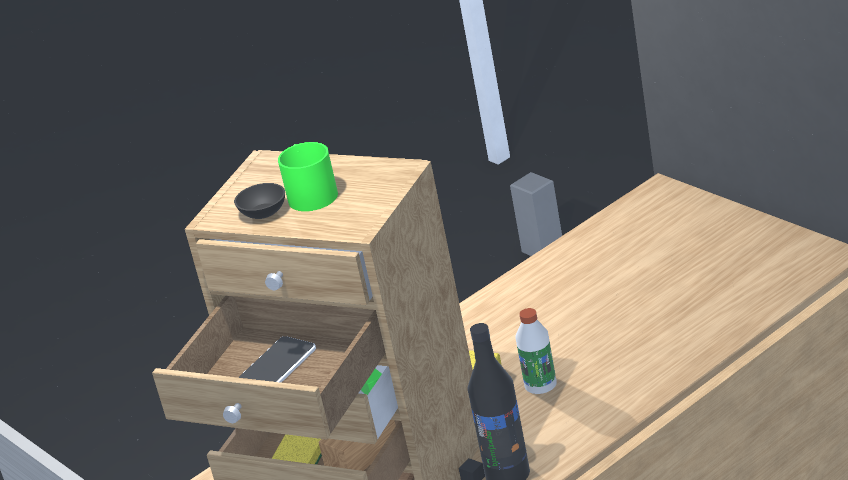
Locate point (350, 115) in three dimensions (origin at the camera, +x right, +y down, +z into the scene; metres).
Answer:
(-0.234, -0.397, 6.272)

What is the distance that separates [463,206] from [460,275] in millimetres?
362

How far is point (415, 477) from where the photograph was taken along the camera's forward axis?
125.66 inches

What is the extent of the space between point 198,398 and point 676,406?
0.731 meters

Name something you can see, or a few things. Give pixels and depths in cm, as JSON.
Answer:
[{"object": "block", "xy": [471, 470], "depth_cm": 329.6}, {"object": "bottle", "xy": [535, 354], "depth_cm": 344.6}]

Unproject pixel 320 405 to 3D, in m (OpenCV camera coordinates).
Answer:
(-0.152, 0.243, 2.890)

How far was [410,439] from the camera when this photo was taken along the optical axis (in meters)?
3.147

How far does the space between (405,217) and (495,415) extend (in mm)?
382

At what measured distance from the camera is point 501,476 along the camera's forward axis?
327.5 centimetres

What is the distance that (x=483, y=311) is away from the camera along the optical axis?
3742mm

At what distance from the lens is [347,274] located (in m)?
2.986

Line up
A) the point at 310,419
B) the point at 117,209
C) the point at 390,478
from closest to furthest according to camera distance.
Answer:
1. the point at 310,419
2. the point at 390,478
3. the point at 117,209

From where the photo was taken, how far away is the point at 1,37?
23.886ft

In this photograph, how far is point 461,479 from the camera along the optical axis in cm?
331.9

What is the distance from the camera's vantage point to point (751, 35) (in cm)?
364.6

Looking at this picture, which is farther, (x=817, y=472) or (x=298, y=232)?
(x=817, y=472)

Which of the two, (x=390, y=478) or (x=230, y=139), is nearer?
(x=390, y=478)

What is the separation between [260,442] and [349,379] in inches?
14.81
